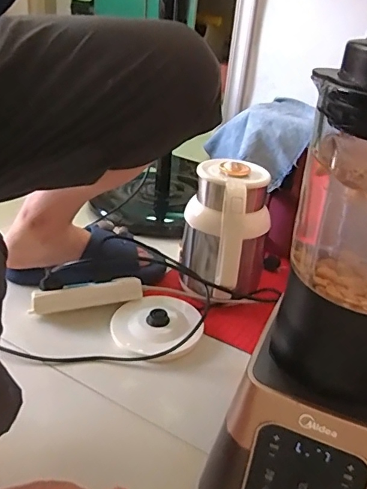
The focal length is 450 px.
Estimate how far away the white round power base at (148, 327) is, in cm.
73.3
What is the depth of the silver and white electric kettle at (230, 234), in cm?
77.4
